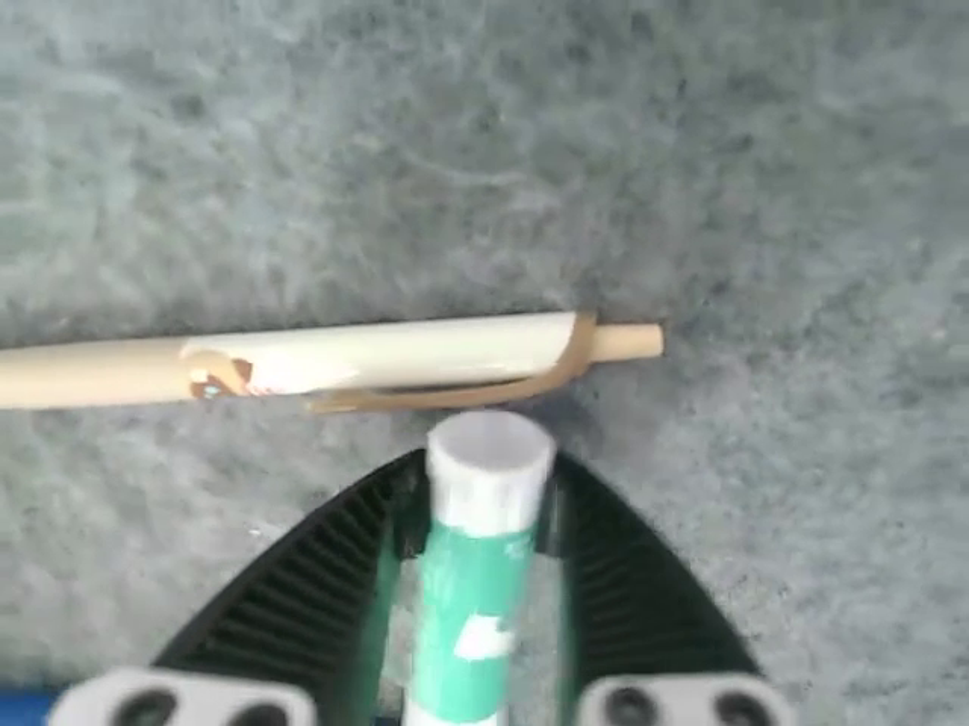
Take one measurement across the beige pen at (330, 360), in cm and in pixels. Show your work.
Real span ≈ 1.4 cm
Edges: (329, 327), (334, 410)
Span in pixels = sqrt((334 - 329)^2 + (410 - 327)^2) = 83 px
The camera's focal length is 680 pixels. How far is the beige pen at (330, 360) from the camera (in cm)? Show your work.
Depth = focal length * real span / span in pixels = 680 * 1.4 / 83 = 11.5 cm
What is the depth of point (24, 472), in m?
0.13
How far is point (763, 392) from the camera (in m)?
0.12
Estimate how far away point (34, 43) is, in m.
0.10
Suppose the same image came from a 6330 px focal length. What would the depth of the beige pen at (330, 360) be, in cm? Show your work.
Depth = focal length * real span / span in pixels = 6330 * 1.4 / 83 = 106.8 cm
